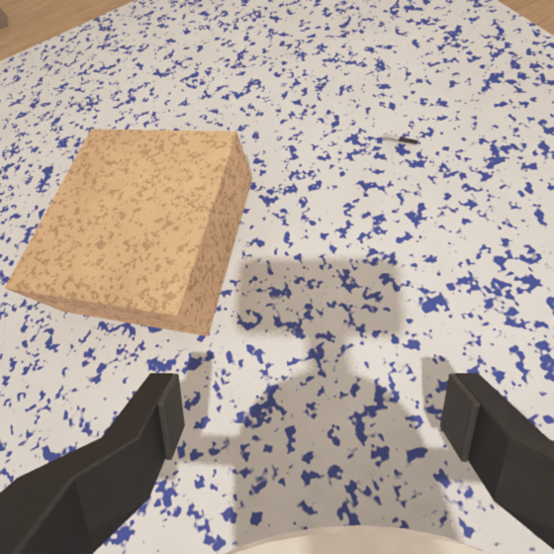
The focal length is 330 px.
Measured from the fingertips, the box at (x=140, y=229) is 109 mm away.
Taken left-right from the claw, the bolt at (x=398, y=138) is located 58 mm right.
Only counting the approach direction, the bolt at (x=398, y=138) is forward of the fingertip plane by 116 mm.
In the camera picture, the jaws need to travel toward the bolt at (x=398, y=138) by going up.
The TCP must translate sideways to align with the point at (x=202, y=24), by 81 mm left.
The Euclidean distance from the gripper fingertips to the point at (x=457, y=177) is 148 mm.
